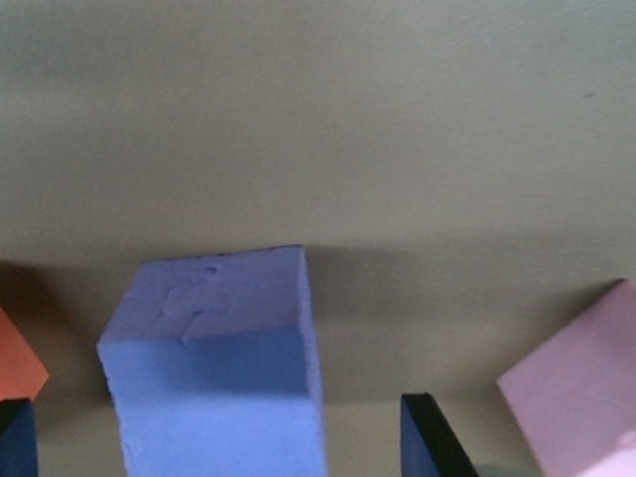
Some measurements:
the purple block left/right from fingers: left: 0.2 cm
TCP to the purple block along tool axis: 1.3 cm
